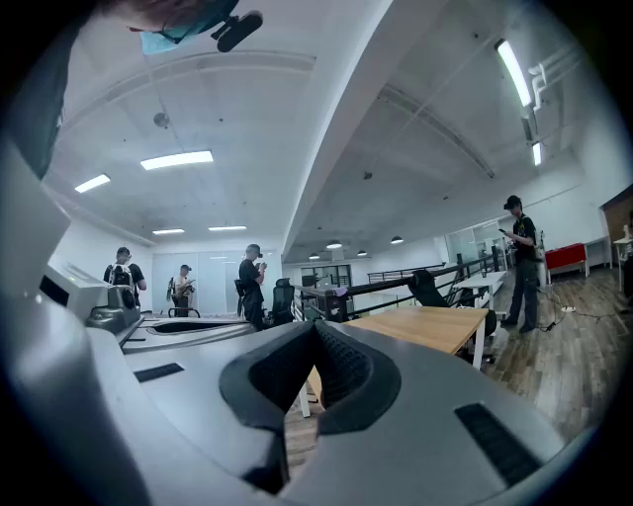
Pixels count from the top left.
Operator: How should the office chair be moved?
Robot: Roll it gently by its backrest
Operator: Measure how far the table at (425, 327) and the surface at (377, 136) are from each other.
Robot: That's roughly 290 cm.
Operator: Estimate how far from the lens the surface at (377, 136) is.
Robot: The camera is 217 cm from the surface at (377, 136).
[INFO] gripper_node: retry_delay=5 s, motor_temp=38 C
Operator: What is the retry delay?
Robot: 5 s
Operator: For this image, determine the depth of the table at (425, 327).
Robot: Approximately 74 cm.
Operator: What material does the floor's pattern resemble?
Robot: Wood
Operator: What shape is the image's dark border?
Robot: Rounded, like a fisheye lens
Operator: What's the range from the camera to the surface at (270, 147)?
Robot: The depth is 244 cm.
